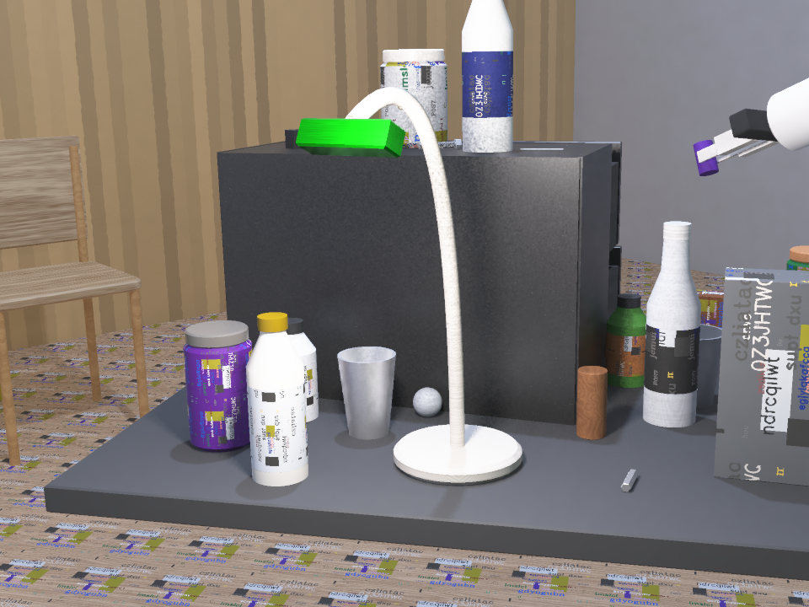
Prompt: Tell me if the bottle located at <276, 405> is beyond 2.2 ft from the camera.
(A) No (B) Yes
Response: (B) Yes

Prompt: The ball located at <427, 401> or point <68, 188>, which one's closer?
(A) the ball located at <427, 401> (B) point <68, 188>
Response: (A) the ball located at <427, 401>

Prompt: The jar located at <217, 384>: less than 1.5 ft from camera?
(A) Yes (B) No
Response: (B) No

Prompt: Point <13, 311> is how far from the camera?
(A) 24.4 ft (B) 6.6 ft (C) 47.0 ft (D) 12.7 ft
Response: (D) 12.7 ft

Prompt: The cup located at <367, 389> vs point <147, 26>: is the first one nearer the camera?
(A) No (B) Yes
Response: (B) Yes

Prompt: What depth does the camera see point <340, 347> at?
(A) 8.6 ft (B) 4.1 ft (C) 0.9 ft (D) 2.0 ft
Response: (B) 4.1 ft

